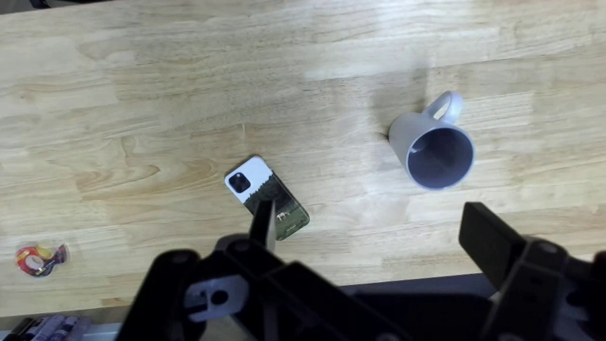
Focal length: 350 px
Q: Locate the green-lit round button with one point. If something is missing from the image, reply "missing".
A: missing
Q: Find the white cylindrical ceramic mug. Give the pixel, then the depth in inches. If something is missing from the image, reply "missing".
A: x=433, y=148, 20.8 in
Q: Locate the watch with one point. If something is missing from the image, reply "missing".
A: missing
